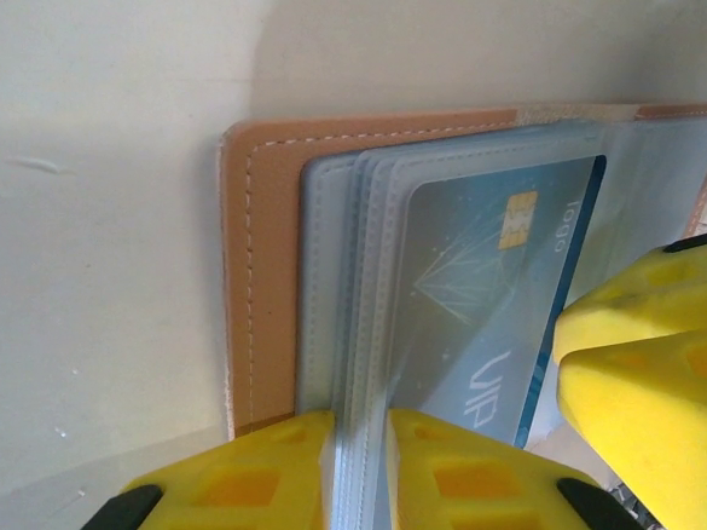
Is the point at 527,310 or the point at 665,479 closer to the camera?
the point at 665,479

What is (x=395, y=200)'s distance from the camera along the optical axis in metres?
0.077

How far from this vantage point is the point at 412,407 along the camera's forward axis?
103mm

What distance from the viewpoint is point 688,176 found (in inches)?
5.66

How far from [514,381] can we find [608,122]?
70mm

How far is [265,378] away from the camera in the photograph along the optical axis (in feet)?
0.270

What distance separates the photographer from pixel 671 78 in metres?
0.125

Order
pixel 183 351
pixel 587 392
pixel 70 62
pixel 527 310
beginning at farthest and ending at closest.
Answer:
pixel 527 310 → pixel 587 392 → pixel 183 351 → pixel 70 62

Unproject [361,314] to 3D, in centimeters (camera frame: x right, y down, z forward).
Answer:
(0.1, 0.8, 8.3)

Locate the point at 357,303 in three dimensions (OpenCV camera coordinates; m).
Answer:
(0.001, 0.007, 0.082)

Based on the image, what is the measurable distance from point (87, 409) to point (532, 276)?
0.309 feet

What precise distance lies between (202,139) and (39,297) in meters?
0.029

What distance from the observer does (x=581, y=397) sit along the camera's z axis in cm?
9.9

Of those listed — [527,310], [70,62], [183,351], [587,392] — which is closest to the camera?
[70,62]

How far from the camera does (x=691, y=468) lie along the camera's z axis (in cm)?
8.0

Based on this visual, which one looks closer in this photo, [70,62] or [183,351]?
[70,62]

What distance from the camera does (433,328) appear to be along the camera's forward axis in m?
0.096

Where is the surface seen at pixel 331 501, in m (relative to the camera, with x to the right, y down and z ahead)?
(-0.004, 0.048, 0.097)

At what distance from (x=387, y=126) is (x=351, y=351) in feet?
0.130

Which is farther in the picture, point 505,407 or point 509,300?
point 505,407

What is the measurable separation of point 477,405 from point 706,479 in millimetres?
51

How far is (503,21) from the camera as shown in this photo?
0.278ft
